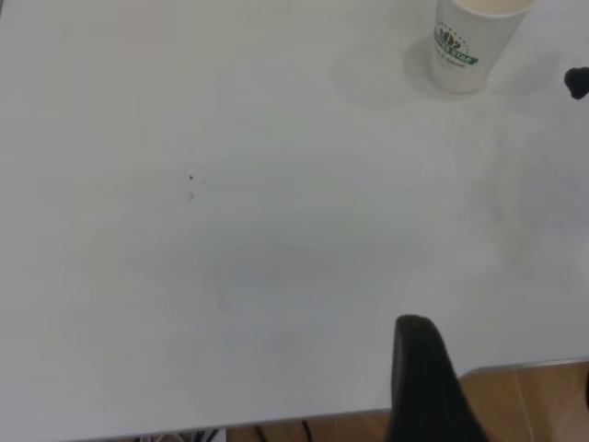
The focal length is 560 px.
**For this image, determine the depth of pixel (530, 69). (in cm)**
60 centimetres

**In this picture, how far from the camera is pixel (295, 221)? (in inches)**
21 inches

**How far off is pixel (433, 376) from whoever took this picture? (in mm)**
98 millimetres

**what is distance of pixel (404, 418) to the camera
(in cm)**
9 centimetres

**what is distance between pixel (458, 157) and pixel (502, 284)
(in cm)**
13 centimetres

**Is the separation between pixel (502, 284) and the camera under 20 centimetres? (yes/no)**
no

